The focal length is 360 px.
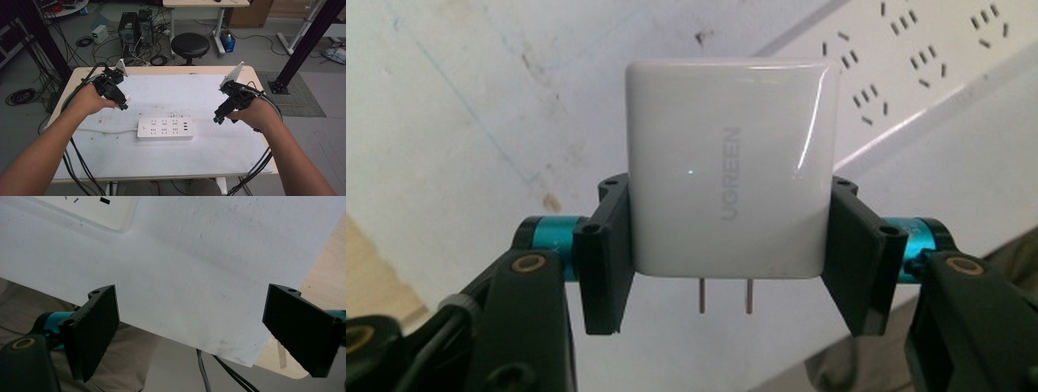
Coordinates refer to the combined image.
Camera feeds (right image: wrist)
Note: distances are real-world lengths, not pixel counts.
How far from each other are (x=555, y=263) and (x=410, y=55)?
0.921 feet

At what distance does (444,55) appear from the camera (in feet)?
0.84

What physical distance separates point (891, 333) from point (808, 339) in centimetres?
18.9

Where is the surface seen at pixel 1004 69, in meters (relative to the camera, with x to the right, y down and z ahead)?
(0.221, -0.089, 0.249)

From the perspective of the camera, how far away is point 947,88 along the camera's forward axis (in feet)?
0.74

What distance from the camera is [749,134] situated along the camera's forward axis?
0.08m

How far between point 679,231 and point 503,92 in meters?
0.23

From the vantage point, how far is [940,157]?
260 mm

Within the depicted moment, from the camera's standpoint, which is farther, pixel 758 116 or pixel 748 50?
pixel 748 50

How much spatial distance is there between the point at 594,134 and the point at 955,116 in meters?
0.26

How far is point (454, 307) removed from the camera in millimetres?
66

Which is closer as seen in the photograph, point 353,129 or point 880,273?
point 880,273

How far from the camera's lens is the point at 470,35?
252mm

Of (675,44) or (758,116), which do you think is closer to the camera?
(758,116)

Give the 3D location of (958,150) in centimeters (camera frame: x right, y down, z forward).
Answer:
(19.7, -3.3, 25.9)

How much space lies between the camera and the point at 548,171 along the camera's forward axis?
0.27m

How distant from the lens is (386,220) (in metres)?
0.28
